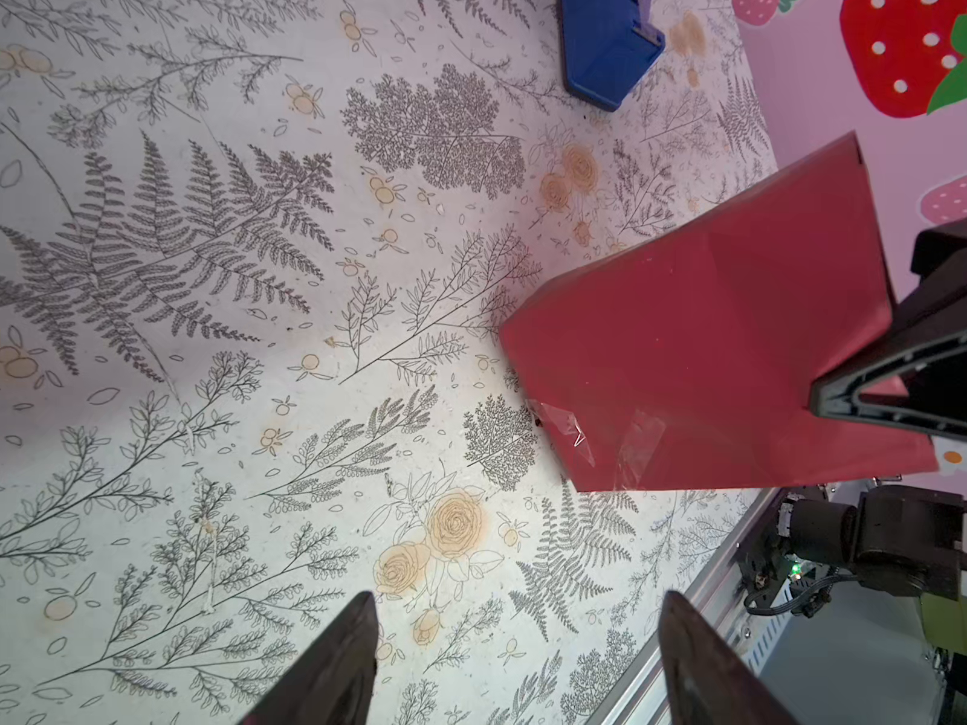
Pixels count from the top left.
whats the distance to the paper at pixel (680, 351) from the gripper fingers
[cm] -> about 14.3 centimeters
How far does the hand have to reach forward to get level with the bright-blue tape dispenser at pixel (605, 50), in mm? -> about 330 millimeters
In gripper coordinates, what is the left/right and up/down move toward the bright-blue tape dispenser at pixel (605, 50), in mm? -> right by 70 millimeters, up by 161 millimeters
